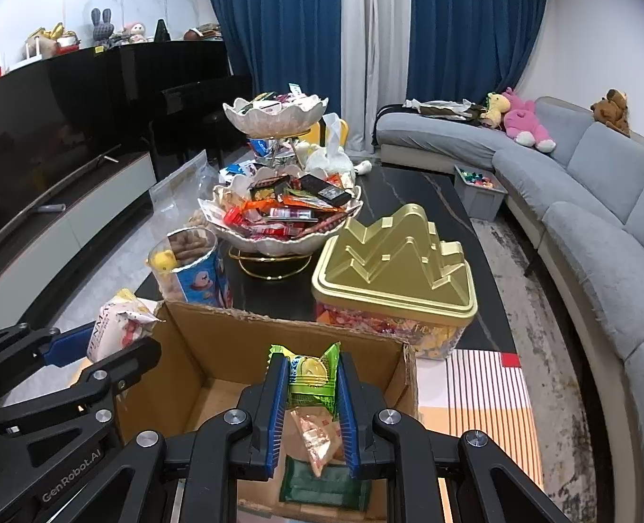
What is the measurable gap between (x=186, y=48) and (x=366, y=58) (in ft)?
4.648

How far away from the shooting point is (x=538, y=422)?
0.600 m

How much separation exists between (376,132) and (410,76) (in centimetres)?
92.9

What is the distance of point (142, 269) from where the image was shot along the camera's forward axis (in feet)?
3.848

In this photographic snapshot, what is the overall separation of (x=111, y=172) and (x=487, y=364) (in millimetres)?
1691

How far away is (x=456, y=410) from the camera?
31.1cm

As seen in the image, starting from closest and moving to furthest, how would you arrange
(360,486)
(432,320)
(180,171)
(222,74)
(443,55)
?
1. (360,486)
2. (432,320)
3. (180,171)
4. (443,55)
5. (222,74)

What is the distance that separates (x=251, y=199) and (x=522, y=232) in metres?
1.582

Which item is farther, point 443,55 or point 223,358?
point 443,55

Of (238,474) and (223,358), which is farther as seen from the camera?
(223,358)

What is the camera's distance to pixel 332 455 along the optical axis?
0.756ft

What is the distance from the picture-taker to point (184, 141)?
1752 millimetres

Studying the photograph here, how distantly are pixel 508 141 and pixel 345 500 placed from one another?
6.867 feet

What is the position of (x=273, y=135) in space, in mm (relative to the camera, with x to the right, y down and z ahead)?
(-82, -224, 477)

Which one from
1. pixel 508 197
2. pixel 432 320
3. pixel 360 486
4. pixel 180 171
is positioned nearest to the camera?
pixel 360 486

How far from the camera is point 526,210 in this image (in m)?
1.127

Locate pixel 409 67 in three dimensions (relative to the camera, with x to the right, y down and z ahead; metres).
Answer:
(0.744, -1.638, 1.977)

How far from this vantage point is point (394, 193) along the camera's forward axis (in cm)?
78.5

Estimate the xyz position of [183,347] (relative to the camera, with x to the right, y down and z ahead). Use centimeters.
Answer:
(-15.2, 9.3, 28.5)

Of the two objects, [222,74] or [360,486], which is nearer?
[360,486]

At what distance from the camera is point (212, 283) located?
1.159 feet

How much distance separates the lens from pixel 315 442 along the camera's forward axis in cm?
23.4

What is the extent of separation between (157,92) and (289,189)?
4.391 ft
